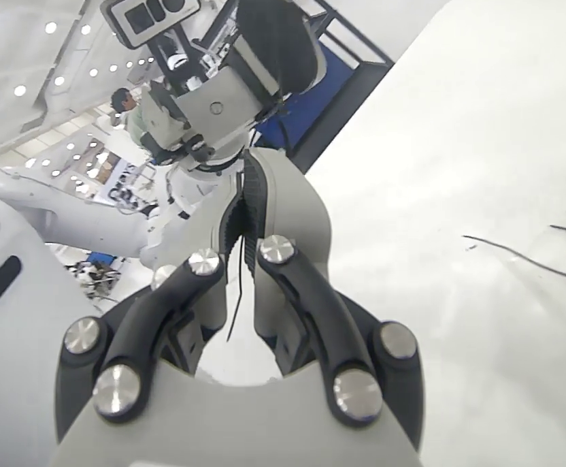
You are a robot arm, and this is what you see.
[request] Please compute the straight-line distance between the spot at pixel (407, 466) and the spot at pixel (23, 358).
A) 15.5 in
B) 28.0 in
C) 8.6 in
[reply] A) 15.5 in
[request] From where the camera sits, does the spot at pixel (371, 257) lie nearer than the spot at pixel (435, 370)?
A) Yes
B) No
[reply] B) No
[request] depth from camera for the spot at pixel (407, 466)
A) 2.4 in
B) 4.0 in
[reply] A) 2.4 in
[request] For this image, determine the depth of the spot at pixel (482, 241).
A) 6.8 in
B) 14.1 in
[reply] B) 14.1 in
